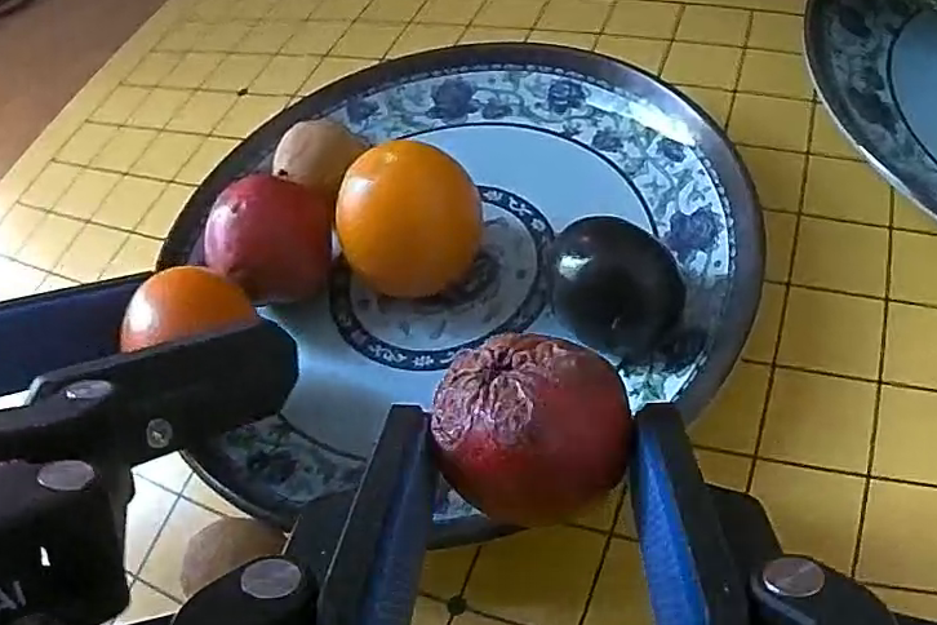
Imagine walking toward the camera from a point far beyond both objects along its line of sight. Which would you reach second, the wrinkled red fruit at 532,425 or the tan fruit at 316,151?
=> the wrinkled red fruit
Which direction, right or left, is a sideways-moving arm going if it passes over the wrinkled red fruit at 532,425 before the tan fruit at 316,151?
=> left
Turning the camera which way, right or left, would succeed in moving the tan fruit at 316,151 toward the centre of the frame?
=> left
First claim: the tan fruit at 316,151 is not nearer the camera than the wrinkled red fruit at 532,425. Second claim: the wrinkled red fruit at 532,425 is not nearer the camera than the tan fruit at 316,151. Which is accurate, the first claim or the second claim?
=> the first claim
